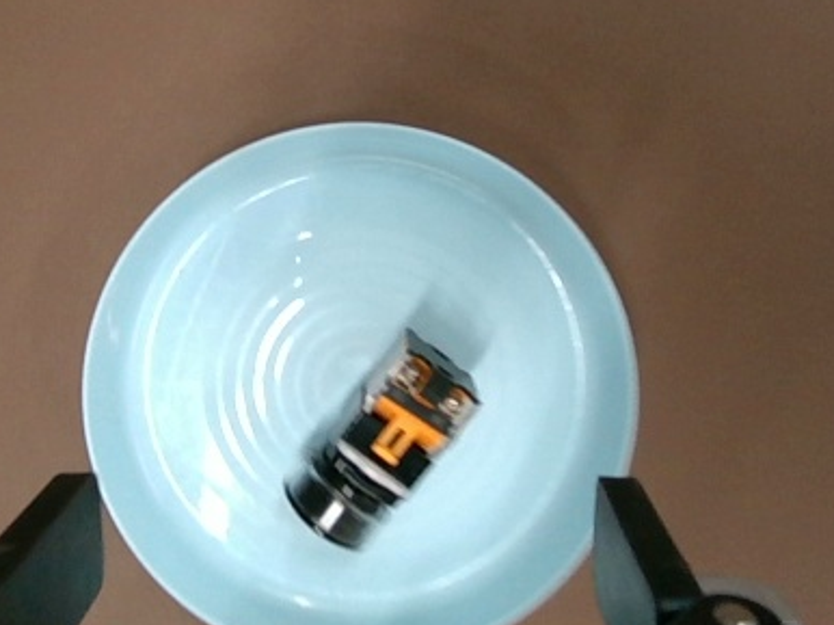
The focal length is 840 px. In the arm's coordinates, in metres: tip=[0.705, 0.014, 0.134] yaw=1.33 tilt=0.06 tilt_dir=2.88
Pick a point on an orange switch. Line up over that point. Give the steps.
Orange switch: pixel (385, 448)
Spot straight below the gripper: (370, 390)
Error right in the picture: about 0.004 m
Error up in the picture: about -0.017 m
Picture right, in the arm's axes = (cos(yaw), sin(yaw)) = (cos(1.33), sin(1.33)) = (0.238, 0.971)
Picture up, in the arm's axes = (-sin(yaw), cos(yaw)) = (-0.971, 0.238)
Move = error right * picture right + error up * picture up = 0.004 * (0.238, 0.971) + (-0.017) * (-0.971, 0.238) = (0.017, 0.000) m
New position = tip + move = (0.705, 0.014) + (0.017, 0.000) = (0.722, 0.014) m
Length of the move = sqrt(0.017^2 + 0.000^2) = 0.017 m
Lined up before moving (within 0.02 m)? 0.017 < 0.02, so yes
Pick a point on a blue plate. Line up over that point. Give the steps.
Blue plate: pixel (169, 329)
Spot straight below the gripper: (370, 390)
Error right in the picture: about -0.070 m
Error up in the picture: about 0.017 m
Picture right, in the arm's axes = (cos(yaw), sin(yaw)) = (cos(1.33), sin(1.33)) = (0.238, 0.971)
Picture up, in the arm's axes = (-sin(yaw), cos(yaw)) = (-0.971, 0.238)
Move = error right * picture right + error up * picture up = -0.070 * (0.238, 0.971) + 0.017 * (-0.971, 0.238) = (-0.033, -0.064) m
New position = tip + move = (0.705, 0.014) + (-0.033, -0.064) = (0.672, -0.050) m
Length of the move = sqrt((-0.033)^2 + (-0.064)^2) = 0.072 m
Lined up before moving (within 0.02 m)? 0.072 >= 0.02, so no
